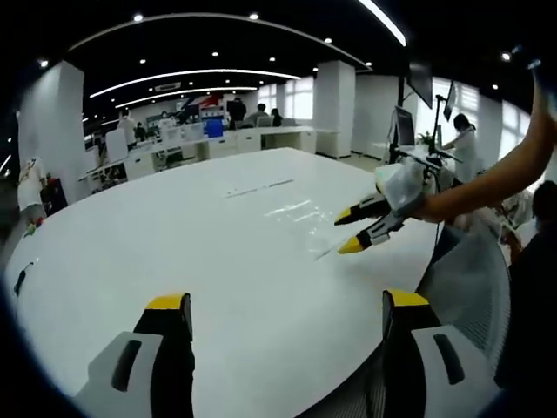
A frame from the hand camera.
Question: Determine the distance from the point at (204, 109) to the white table at (218, 252).
Answer: 6705 mm.

Question: From the viewpoint of this shot, is the white table at (218, 252) under 710 mm away?
Answer: Yes.

Question: Say which is more distant from the camera: the point at (185, 286) or the point at (363, 212).
Answer: The point at (363, 212).

Question: Is the point at (353, 192) in excess of 380 mm from the lens?
Answer: Yes.

Question: What depth does the camera see the point at (166, 158) at?
Answer: 3422 mm.

Question: From the camera's viewpoint, is the point at (241, 297) closer in than the point at (226, 190)?
Answer: Yes.

